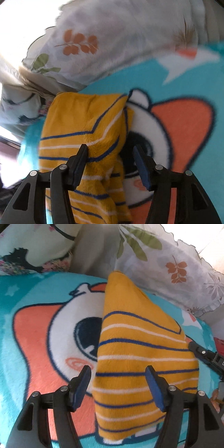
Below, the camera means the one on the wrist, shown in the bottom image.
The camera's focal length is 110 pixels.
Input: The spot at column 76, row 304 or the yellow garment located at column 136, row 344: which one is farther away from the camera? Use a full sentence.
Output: Ranking the spot at column 76, row 304 and the yellow garment located at column 136, row 344 by depth, the farther comes out as the spot at column 76, row 304.
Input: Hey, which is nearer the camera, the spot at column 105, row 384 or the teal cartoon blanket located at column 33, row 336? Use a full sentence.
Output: From the camera's viewpoint, the closer of the spot at column 105, row 384 and the teal cartoon blanket located at column 33, row 336 is the spot at column 105, row 384.
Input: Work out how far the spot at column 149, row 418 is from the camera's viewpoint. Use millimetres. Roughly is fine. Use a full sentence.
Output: The spot at column 149, row 418 has a depth from the camera of 115 millimetres.
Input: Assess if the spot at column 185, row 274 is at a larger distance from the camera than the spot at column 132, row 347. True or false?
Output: true
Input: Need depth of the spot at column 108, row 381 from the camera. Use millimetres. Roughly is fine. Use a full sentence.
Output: The z-distance from the camera to the spot at column 108, row 381 is 121 millimetres.
